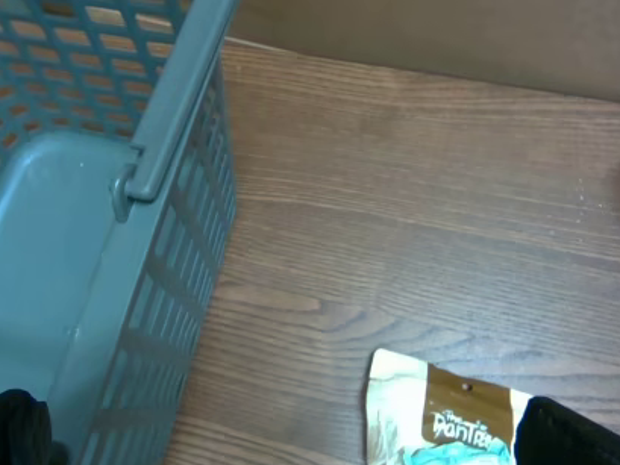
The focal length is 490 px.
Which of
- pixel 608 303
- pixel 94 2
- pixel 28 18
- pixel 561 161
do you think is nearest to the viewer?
pixel 94 2

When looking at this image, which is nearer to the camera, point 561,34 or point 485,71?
point 561,34

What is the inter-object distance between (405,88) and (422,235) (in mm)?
158

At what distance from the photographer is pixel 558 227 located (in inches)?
17.90

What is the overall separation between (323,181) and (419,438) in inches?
9.44

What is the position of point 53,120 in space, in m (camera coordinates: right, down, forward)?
(-0.242, -0.106, 0.450)

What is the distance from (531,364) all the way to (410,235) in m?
0.146

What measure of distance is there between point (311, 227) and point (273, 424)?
6.93 inches

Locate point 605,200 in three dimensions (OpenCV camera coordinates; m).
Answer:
(0.266, -0.028, 0.463)

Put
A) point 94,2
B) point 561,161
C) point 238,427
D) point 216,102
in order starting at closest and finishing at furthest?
point 216,102, point 94,2, point 238,427, point 561,161

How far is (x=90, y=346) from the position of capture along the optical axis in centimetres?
15.0

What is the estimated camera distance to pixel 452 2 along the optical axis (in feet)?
1.431

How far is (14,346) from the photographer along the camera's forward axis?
0.403 m

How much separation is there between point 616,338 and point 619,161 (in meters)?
0.167

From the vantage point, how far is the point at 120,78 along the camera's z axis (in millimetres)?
359

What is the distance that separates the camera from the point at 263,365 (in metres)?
0.416

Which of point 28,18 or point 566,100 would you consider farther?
point 566,100

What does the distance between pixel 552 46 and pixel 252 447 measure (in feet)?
1.426

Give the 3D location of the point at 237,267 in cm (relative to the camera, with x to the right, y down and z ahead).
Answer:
(-6.7, 3.2, 44.7)

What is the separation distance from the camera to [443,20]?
456 mm

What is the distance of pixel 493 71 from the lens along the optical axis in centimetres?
49.8

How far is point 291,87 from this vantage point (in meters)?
0.514

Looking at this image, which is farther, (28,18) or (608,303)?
(608,303)
